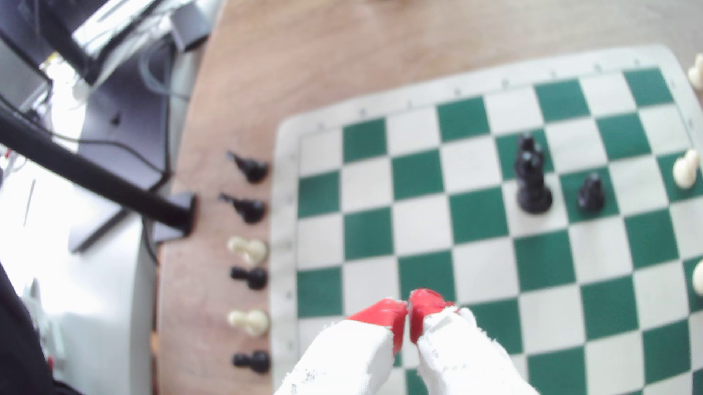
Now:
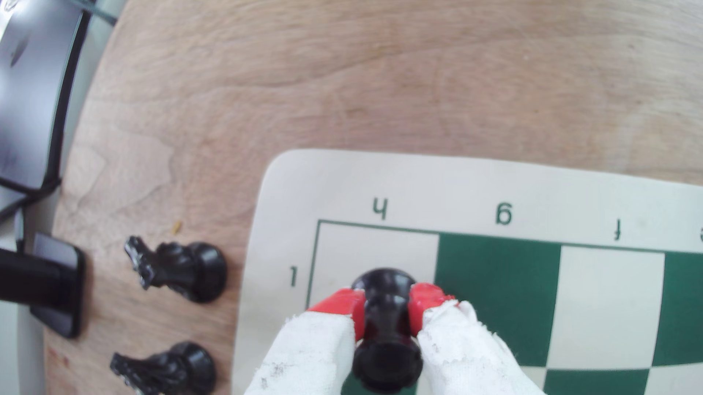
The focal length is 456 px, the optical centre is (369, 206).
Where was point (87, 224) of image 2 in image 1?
[195, 179]
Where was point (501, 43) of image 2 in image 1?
[359, 56]
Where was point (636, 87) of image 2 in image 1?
[417, 49]
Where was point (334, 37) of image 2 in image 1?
[298, 74]
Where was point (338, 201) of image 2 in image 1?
[306, 127]
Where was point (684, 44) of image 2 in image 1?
[448, 19]
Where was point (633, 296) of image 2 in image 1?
[422, 120]
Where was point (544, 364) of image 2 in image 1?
[388, 154]
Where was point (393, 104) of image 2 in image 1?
[322, 90]
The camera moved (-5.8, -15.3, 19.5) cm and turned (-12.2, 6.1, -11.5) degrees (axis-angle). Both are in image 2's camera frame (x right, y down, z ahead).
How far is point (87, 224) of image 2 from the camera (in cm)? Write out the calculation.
Match in image 1: (195, 179)
Lens distortion: too large to triangulate
Depth by eye: about 17.3 cm
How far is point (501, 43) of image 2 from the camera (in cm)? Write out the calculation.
Match in image 1: (359, 56)
Lens distortion: too large to triangulate
Depth by eye: about 14.2 cm
